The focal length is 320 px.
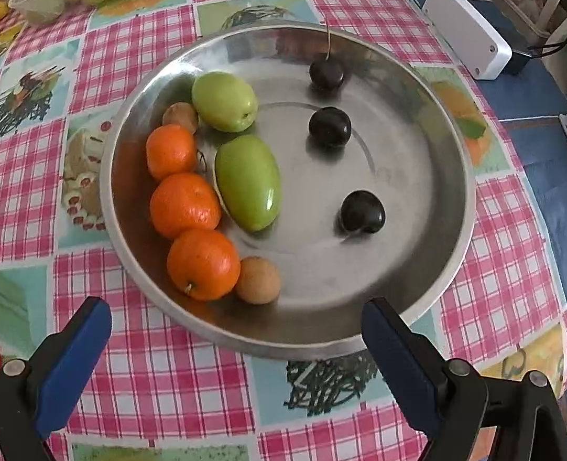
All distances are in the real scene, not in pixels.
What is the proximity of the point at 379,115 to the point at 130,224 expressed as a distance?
0.608 ft

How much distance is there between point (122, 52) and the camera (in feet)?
0.77

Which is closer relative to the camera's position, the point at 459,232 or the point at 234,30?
the point at 459,232

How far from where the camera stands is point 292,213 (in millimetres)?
196

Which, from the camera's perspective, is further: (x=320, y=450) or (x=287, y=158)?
(x=287, y=158)

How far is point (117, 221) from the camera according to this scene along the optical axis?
154mm

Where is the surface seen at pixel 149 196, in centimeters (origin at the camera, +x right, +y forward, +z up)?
(-8.2, 18.4, 2.0)

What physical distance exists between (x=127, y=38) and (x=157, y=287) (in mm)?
250

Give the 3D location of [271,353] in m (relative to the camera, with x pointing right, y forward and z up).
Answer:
(-0.004, 0.139, -0.056)

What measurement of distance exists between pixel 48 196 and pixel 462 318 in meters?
0.30

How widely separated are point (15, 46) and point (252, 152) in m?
0.36

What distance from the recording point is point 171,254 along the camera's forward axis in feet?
0.48

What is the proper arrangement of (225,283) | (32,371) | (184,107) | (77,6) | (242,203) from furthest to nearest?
(77,6) → (184,107) → (242,203) → (225,283) → (32,371)

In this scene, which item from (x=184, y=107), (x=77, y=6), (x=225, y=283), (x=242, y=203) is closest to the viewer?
(x=225, y=283)

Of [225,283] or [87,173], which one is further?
[87,173]

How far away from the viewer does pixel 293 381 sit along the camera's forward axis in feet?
0.54

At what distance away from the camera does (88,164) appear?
199mm

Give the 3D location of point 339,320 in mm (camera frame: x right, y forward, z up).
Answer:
(31, 164, -47)

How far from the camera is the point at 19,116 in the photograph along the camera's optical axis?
211 millimetres

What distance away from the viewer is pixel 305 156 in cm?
20.9

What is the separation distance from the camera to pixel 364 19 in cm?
26.3

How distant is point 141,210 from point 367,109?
0.566 ft

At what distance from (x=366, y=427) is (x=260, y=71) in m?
0.25
